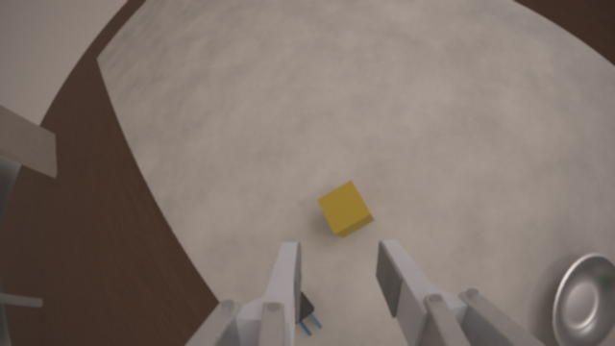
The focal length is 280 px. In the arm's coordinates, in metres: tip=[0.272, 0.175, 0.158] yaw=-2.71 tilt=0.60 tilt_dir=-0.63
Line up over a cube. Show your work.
Cube: at (345, 210)
Spot straight below the gripper: (365, 262)
Error right in the picture: about -0.011 m
Error up in the picture: about 0.043 m
Picture right, in the arm's axes = (cos(yaw), sin(yaw)) = (cos(-2.71), sin(-2.71)) = (-0.908, -0.418)
Picture up, in the arm's axes = (-sin(yaw), cos(yaw)) = (0.418, -0.908)
Move = error right * picture right + error up * picture up = -0.011 * (-0.908, -0.418) + 0.043 * (0.418, -0.908) = (0.028, -0.034) m
New position = tip + move = (0.272, 0.175) + (0.028, -0.034) = (0.300, 0.141) m
Length of the move = sqrt(0.028^2 + (-0.034)^2) = 0.044 m
Lined up to begin with (within 0.02 m)? 0.044 >= 0.02, so no
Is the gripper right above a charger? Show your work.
Charger: at (305, 311)
Spot straight below the gripper: (365, 262)
Error right in the picture: about -0.051 m
Error up in the picture: about -0.044 m
Picture right, in the arm's axes = (cos(yaw), sin(yaw)) = (cos(-2.71), sin(-2.71)) = (-0.908, -0.418)
Picture up, in the arm's axes = (-sin(yaw), cos(yaw)) = (0.418, -0.908)
Move = error right * picture right + error up * picture up = -0.051 * (-0.908, -0.418) + (-0.044) * (0.418, -0.908) = (0.028, 0.061) m
New position = tip + move = (0.272, 0.175) + (0.028, 0.061) = (0.300, 0.236) m
Length of the move = sqrt(0.028^2 + 0.061^2) = 0.067 m
Lined up (within 0.02 m)? 0.067 >= 0.02, so no
